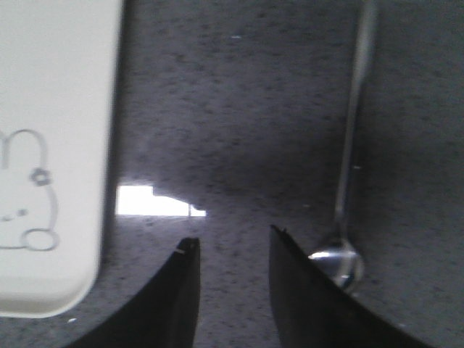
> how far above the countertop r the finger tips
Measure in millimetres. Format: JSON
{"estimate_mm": 104}
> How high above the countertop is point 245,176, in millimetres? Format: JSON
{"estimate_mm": 0}
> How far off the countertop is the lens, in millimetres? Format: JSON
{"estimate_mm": 216}
